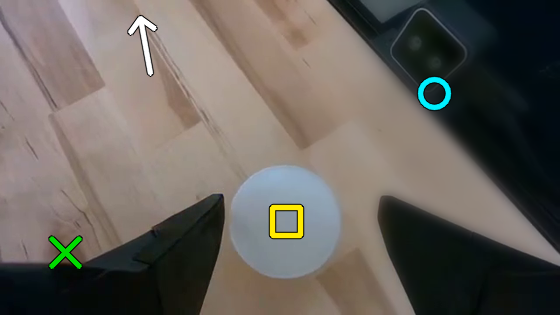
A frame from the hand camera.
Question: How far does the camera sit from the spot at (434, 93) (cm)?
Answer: Its depth is about 18.8 cm.

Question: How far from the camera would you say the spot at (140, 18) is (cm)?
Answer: The camera is 22.0 cm from the spot at (140, 18).

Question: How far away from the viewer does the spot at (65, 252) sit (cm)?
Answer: It's about 16.7 cm away.

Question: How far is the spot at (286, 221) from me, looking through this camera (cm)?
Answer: About 10.9 cm.

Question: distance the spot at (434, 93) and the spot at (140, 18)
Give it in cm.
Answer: About 22.5 cm, straight-line.

